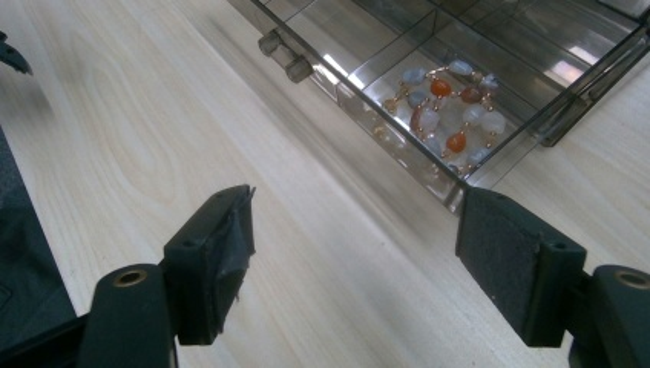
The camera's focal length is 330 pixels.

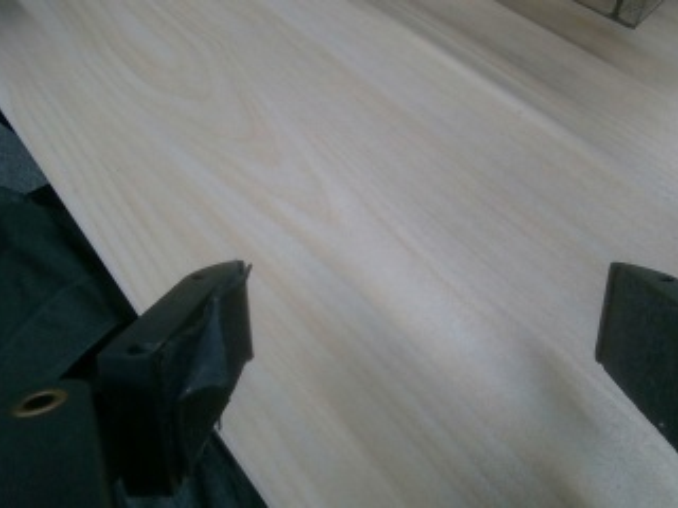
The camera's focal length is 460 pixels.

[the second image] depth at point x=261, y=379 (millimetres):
129
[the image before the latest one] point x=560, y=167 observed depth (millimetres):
179
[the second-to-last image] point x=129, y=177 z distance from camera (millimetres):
190
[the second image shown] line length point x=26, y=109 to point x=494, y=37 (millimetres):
187
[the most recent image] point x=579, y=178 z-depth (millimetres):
139
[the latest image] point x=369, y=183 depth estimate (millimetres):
151
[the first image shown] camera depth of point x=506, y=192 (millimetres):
174
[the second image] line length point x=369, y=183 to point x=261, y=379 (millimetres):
70
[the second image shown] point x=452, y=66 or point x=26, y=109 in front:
point x=452, y=66
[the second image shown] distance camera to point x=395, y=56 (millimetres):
175
